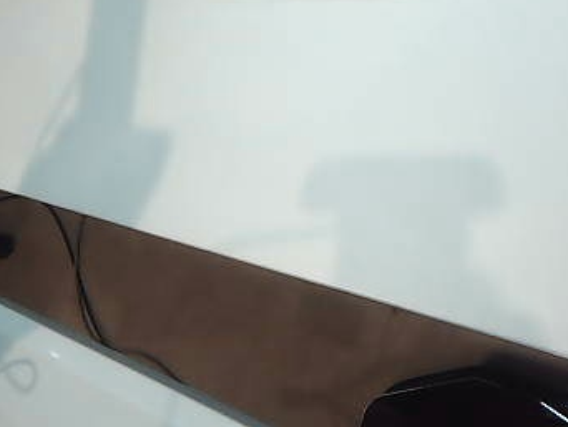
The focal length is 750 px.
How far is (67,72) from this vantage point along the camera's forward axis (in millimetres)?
540

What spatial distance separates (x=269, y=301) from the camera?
138.3 cm

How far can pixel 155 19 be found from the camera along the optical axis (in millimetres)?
492

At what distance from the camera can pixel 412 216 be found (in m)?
0.362

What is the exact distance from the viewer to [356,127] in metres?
0.388

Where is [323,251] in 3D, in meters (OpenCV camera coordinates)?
(0.020, 0.019, 0.388)

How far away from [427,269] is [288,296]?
1.019 m

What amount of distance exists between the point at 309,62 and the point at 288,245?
0.327ft

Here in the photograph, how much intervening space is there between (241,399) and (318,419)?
167 millimetres

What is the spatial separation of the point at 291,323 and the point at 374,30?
39.42 inches

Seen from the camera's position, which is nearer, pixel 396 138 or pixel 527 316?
pixel 527 316

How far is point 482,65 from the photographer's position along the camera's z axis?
13.91 inches

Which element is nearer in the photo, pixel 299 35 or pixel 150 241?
pixel 299 35

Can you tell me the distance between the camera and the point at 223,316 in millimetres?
1440

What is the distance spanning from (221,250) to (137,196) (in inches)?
3.23

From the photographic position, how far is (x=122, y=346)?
1.588m

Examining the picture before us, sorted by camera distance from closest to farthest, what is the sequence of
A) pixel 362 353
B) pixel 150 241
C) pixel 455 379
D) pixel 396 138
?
pixel 396 138 → pixel 455 379 → pixel 362 353 → pixel 150 241

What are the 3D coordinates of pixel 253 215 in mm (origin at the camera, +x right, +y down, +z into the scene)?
(-17, 1, 419)

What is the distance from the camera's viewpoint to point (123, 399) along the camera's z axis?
0.463 meters

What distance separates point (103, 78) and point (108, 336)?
119.3 centimetres

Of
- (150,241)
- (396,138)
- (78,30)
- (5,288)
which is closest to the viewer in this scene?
(396,138)

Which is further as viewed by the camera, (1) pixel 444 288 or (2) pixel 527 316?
(1) pixel 444 288

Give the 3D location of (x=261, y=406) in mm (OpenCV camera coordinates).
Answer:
(-41, 345, 1355)
